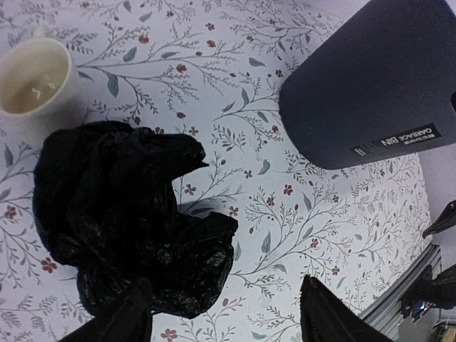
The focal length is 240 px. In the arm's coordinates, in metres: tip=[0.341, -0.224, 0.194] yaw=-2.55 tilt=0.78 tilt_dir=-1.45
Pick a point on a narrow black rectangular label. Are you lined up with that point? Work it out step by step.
Narrow black rectangular label: at (399, 140)
Where the gripper would land if lowered straight down: (165, 252)
Offset right in the picture ~ 0.224 m
Offset up in the picture ~ 0.111 m
Picture right, in the arm's axes = (cos(yaw), sin(yaw)) = (cos(-2.55), sin(-2.55)) = (-0.830, -0.558)
Picture up, in the arm's axes = (-sin(yaw), cos(yaw)) = (0.558, -0.830)
Move = offset right * picture right + offset up * picture up = 0.224 * (-0.830, -0.558) + 0.111 * (0.558, -0.830) = (-0.124, -0.217) m
Goal = tip + move = (0.341, -0.224) + (-0.124, -0.217) = (0.217, -0.441) m
Distance to move = sqrt((-0.124)**2 + (-0.217)**2) = 0.250 m
Lined up (within 0.02 m)? 0.250 >= 0.02, so no
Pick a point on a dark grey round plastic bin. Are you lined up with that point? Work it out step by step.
Dark grey round plastic bin: at (370, 72)
Where the gripper would land if lowered straight down: (165, 252)
Offset right in the picture ~ 0.169 m
Offset up in the picture ~ 0.173 m
Picture right, in the arm's axes = (cos(yaw), sin(yaw)) = (cos(-2.55), sin(-2.55)) = (-0.830, -0.558)
Picture up, in the arm's axes = (-sin(yaw), cos(yaw)) = (0.558, -0.830)
Move = offset right * picture right + offset up * picture up = 0.169 * (-0.830, -0.558) + 0.173 * (0.558, -0.830) = (-0.044, -0.238) m
Goal = tip + move = (0.341, -0.224) + (-0.044, -0.238) = (0.297, -0.462) m
Distance to move = sqrt((-0.044)**2 + (-0.238)**2) = 0.242 m
Lined up (within 0.02 m)? 0.242 >= 0.02, so no
